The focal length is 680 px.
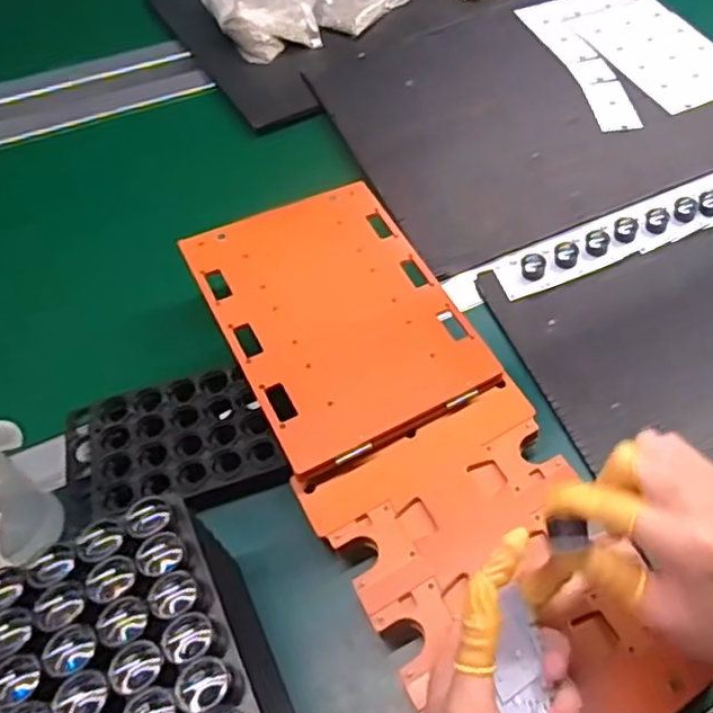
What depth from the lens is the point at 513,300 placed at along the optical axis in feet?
1.875

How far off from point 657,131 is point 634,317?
10.57 inches

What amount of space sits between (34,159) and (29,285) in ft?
0.462

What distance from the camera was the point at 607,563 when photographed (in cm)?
31.3

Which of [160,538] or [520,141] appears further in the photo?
[520,141]

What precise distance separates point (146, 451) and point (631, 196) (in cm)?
48.5

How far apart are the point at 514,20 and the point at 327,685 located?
0.762 metres

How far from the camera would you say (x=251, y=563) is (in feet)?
1.626

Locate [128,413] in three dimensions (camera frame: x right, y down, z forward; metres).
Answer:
(-0.154, 0.040, 0.548)

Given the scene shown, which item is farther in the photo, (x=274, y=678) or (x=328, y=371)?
(x=328, y=371)

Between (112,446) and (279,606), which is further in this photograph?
(112,446)

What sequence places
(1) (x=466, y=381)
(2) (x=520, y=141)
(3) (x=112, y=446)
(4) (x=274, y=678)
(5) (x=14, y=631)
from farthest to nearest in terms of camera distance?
1. (2) (x=520, y=141)
2. (3) (x=112, y=446)
3. (1) (x=466, y=381)
4. (4) (x=274, y=678)
5. (5) (x=14, y=631)

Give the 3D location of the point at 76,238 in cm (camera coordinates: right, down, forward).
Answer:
(-29.8, -13.7, 85.9)

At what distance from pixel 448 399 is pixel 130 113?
1.777ft

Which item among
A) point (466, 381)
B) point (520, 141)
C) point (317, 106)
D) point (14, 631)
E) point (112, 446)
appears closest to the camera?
point (14, 631)

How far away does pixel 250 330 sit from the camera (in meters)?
0.526

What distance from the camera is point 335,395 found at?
48.9 cm

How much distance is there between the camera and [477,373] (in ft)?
1.591

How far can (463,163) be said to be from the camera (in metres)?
0.681

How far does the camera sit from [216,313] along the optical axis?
53.7 centimetres

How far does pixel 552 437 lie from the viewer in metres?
0.494

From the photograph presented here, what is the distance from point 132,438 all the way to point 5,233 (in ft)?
1.435

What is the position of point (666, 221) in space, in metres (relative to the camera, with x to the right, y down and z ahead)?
(0.293, -0.129, 0.585)
